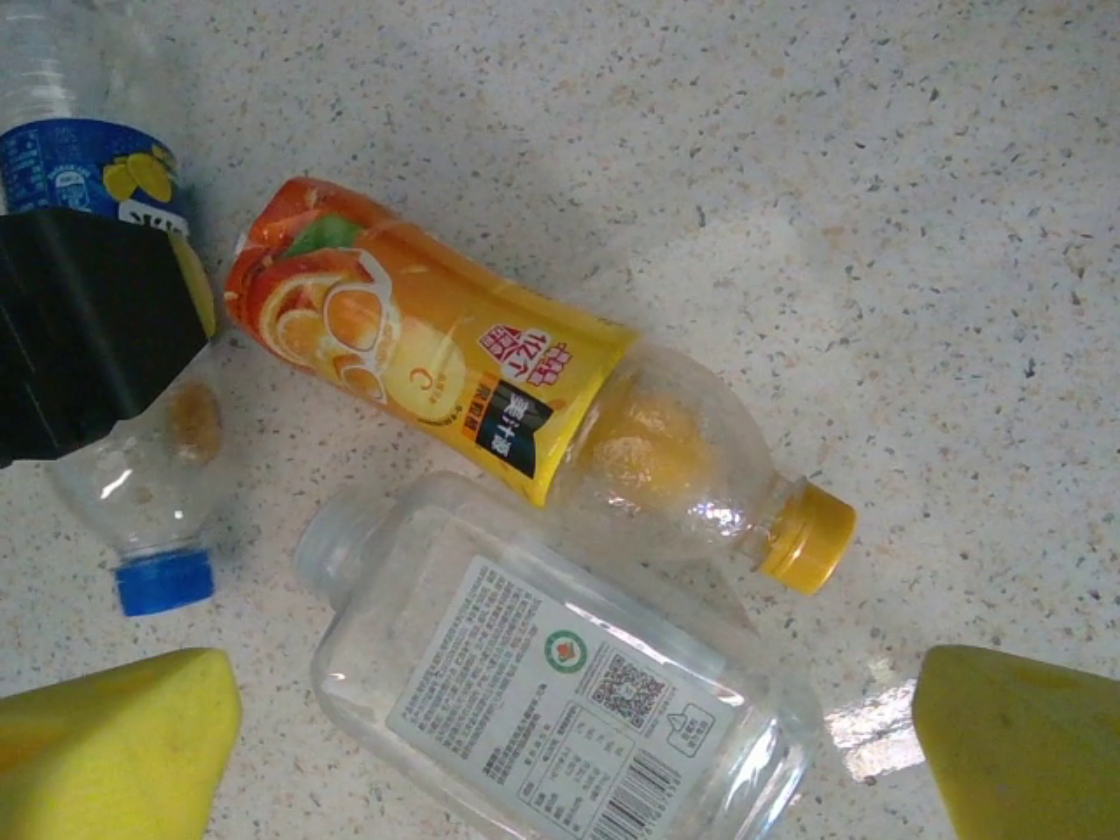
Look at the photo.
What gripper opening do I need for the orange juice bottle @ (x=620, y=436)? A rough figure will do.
6 cm
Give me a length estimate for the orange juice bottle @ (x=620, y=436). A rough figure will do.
20 cm
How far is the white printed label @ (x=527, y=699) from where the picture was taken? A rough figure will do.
20 cm
